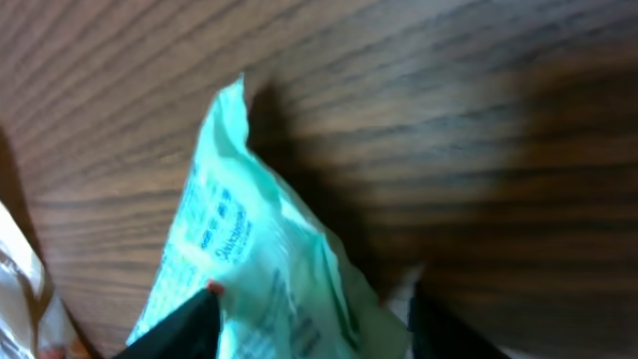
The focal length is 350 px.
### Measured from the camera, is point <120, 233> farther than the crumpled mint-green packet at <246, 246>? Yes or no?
yes

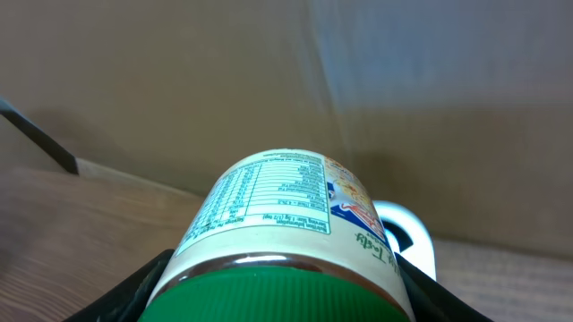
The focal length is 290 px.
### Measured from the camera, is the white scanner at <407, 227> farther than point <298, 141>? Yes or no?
no

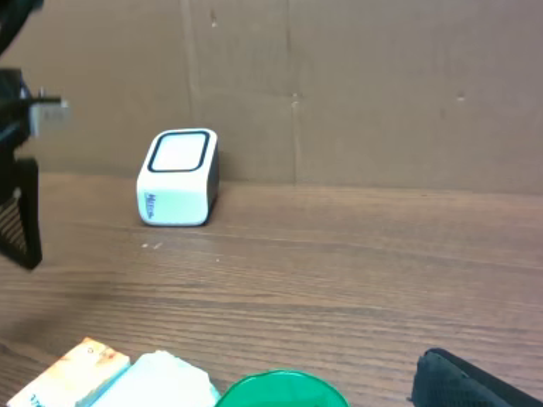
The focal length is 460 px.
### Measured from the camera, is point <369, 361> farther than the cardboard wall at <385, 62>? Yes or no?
no

